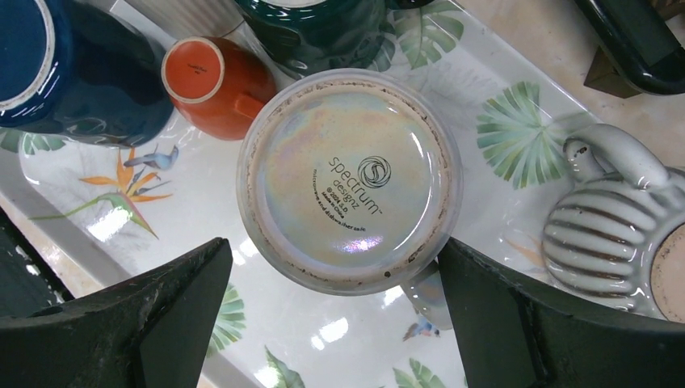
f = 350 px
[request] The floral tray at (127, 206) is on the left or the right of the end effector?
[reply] Left.
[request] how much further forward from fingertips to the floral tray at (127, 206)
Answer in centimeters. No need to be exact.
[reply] 8 cm.
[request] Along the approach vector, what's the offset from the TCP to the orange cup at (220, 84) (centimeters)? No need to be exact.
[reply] 9 cm.
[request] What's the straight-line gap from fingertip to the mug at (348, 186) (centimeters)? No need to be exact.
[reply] 3 cm.
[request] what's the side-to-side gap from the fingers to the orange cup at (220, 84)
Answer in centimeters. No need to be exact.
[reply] 6 cm left.
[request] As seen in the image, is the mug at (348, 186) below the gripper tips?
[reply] No.
